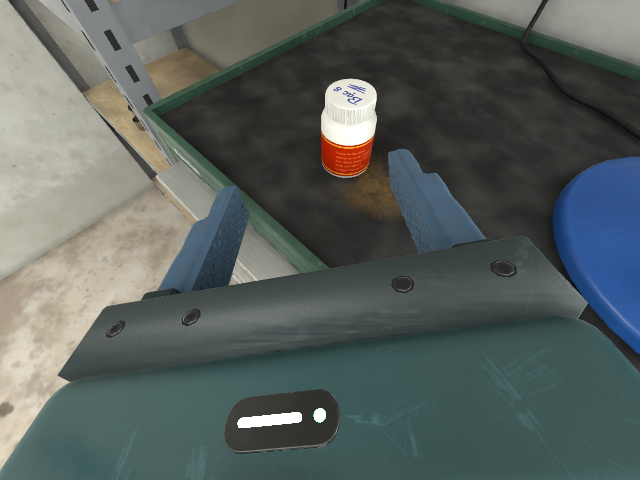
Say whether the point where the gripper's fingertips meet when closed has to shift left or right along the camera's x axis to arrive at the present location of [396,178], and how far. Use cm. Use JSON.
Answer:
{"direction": "right", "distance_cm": 3.8}

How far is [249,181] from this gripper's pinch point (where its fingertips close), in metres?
0.130

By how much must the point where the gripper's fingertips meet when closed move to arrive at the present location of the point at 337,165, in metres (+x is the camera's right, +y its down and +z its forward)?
(0.019, -0.037, 0.095)

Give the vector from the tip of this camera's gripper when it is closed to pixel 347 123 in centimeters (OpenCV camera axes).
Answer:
(2.4, -5.9, 6.0)

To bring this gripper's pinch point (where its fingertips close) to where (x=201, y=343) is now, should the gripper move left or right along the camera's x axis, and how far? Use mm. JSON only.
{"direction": "left", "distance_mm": 23}

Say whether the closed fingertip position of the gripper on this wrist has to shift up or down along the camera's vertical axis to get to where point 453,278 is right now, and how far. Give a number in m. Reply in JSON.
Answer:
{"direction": "down", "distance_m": 0.038}

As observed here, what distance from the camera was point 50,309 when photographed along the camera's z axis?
1183mm

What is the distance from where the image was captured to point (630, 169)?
0.234 metres

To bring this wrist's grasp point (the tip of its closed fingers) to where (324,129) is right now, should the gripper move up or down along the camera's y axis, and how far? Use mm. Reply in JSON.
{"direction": "up", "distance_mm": 61}

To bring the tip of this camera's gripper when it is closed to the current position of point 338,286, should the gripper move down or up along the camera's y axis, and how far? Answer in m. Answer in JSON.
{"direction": "down", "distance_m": 0.041}

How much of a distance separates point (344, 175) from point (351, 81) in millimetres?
75

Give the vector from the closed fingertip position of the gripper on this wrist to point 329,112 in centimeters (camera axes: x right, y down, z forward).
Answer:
(1.1, -6.8, 6.2)

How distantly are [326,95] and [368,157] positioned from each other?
0.217 ft

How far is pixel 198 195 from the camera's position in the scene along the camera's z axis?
11.56 inches

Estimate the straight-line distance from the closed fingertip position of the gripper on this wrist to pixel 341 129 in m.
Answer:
0.088

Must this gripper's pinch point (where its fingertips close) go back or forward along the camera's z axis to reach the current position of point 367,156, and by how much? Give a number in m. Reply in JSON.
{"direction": "forward", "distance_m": 0.095}

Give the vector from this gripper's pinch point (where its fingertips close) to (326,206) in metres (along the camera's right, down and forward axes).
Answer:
(0.009, 0.000, 0.094)

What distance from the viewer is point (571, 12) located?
1.129ft

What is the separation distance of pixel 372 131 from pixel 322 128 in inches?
1.63

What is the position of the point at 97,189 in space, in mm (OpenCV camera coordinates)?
(-1069, -243, 1317)
